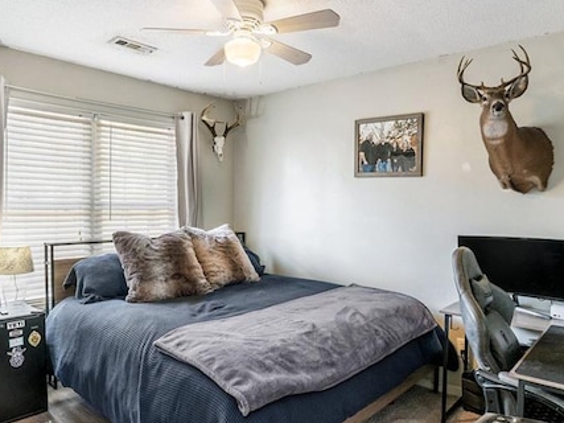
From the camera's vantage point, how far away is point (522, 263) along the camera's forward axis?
2794 millimetres

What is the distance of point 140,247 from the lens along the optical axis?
322cm

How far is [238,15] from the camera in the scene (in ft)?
7.06

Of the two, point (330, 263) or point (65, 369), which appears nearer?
point (65, 369)

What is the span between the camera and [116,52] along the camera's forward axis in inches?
129

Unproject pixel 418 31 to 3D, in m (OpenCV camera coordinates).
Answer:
(0.90, -1.19, 2.84)

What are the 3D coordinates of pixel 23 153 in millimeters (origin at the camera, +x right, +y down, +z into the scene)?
(-2005, -445, 3318)

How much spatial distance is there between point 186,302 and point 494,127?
2.33 m

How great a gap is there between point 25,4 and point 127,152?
1.63m

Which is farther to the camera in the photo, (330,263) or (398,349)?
(330,263)

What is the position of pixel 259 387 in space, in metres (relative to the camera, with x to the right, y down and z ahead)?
(-0.09, 0.74, 1.80)

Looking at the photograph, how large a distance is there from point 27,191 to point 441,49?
3334mm

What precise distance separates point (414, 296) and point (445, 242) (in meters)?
0.51

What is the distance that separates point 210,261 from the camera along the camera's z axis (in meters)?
3.49

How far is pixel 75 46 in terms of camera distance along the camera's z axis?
3.17m

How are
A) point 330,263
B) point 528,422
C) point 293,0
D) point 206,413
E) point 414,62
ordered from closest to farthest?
point 528,422, point 206,413, point 293,0, point 414,62, point 330,263

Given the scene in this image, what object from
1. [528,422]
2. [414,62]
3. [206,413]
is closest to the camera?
[528,422]

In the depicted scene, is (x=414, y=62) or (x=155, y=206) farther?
(x=155, y=206)

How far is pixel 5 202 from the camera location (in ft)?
10.6

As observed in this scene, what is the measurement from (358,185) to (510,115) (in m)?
1.43

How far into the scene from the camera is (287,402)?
75.1 inches

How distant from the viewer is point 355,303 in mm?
2889

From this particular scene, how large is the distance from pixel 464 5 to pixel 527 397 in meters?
2.07
